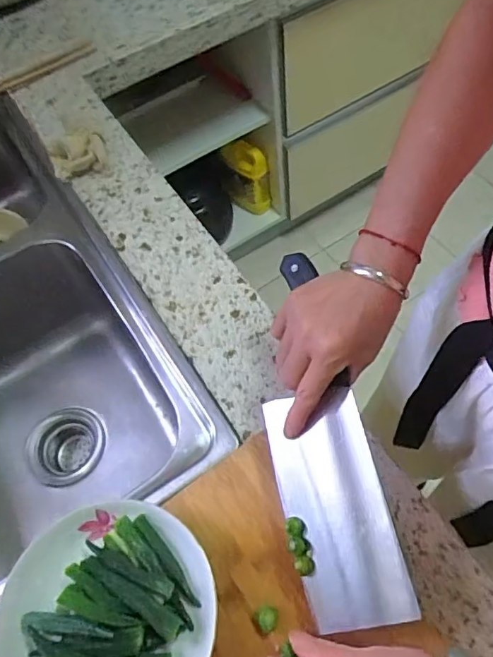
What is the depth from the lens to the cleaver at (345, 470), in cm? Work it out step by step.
Edge pixels: (283, 257), (395, 625)
Real size across the line of sight ≈ 31.6 cm
Size in the image = sqrt((395 - 283)^2 + (625 - 257)^2) = 385 px
Focal length ≈ 500 px
Depth = focal length * real size / size in the image = 500 * 31.6 / 385 = 41.0 cm
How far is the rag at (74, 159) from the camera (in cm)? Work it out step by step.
Edge pixels: (51, 161), (105, 145)
Real size across the line of sight ≈ 7.7 cm
Size in the image = sqrt((105 - 51)^2 + (161 - 145)^2) = 56 px
Depth = focal length * real size / size in the image = 500 * 7.7 / 56 = 68.8 cm
